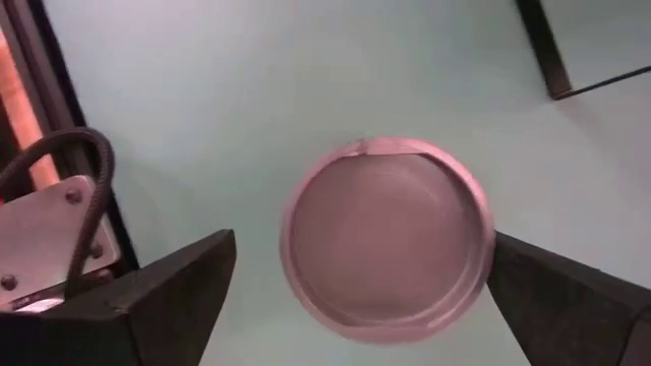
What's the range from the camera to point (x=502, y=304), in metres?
Looks like 0.094 m.
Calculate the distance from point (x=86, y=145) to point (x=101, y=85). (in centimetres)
That's roughly 3.4 cm.
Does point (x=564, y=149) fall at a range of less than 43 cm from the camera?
yep
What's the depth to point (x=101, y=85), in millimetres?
Estimated at 181 mm.
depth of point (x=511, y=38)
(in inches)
Somewhere near 6.7 in.
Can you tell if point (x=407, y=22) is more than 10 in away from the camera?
nope
